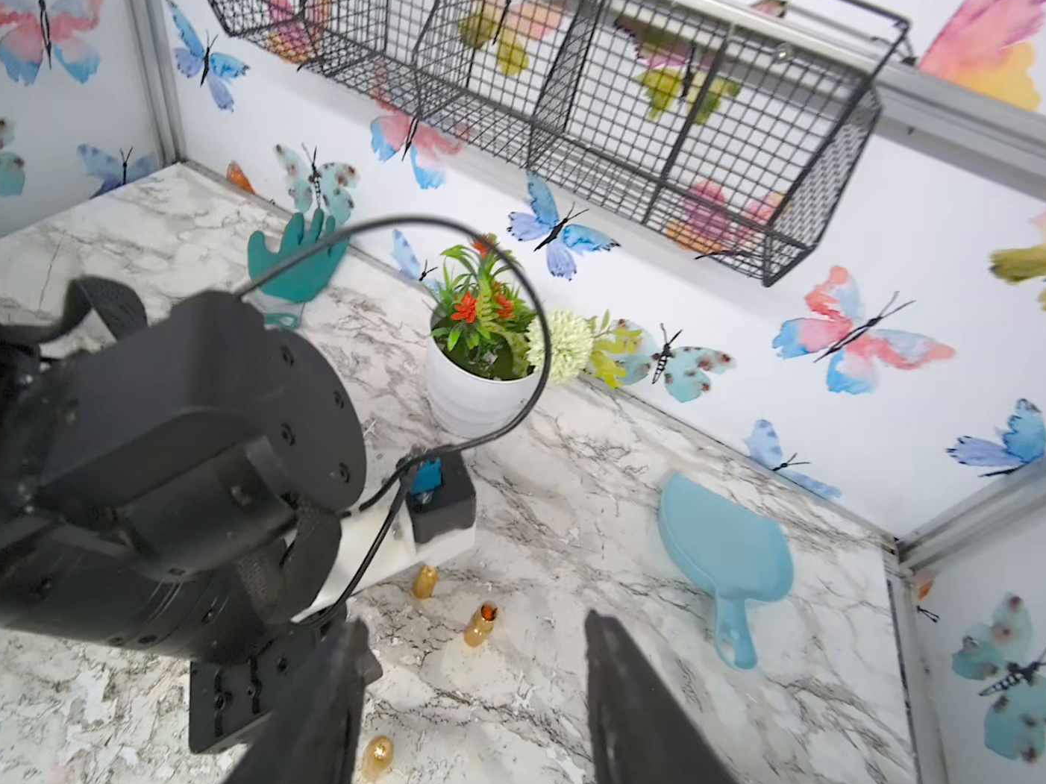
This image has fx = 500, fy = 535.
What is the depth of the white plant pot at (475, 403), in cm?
51.0
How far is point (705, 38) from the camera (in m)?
0.429
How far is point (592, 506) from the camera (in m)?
0.546
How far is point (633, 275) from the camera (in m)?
0.608
